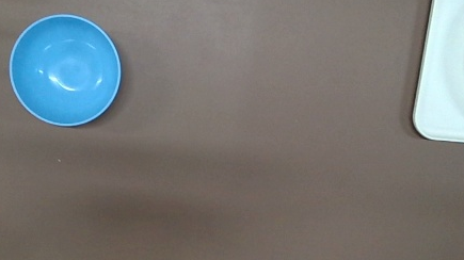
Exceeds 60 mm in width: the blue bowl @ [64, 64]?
Yes
